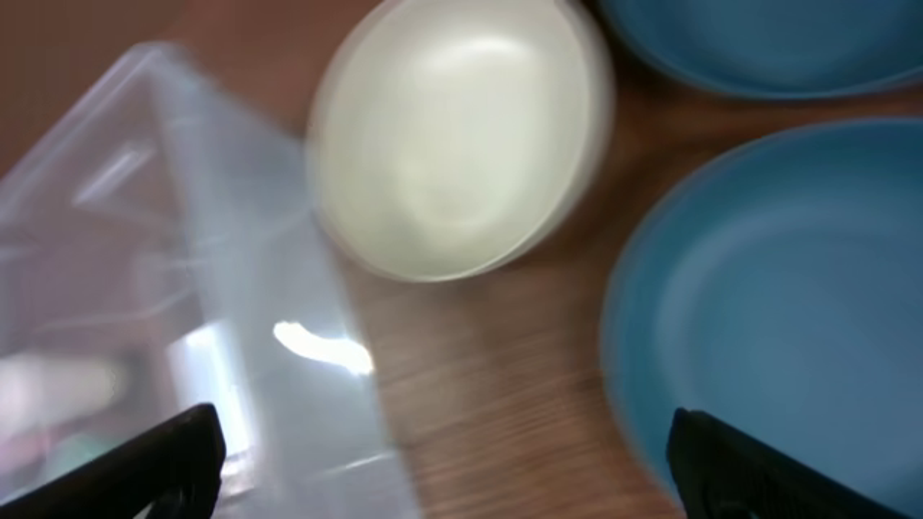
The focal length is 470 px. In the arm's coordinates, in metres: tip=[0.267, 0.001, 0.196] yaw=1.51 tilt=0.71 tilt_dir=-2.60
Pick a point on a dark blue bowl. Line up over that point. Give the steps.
Dark blue bowl: at (770, 49)
Going straight down, the gripper lands at: (609, 360)
Offset right in the picture ≈ 0.095 m
Offset up in the picture ≈ 0.175 m
Picture right, in the arm's axes = (cos(yaw), sin(yaw)) = (cos(1.51), sin(1.51)) = (0.061, 0.998)
Picture up, in the arm's axes = (-sin(yaw), cos(yaw)) = (-0.998, 0.061)
Move = offset right × picture right + offset up × picture up = 0.095 × (0.061, 0.998) + 0.175 × (-0.998, 0.061) = (-0.169, 0.105) m
Goal = tip + move = (0.267, 0.001) + (-0.169, 0.105) = (0.098, 0.106) m
Distance to move = √((-0.169)² + 0.105²) = 0.199 m
Lined up already (within 0.02 m)? 0.199 ≥ 0.02, so no
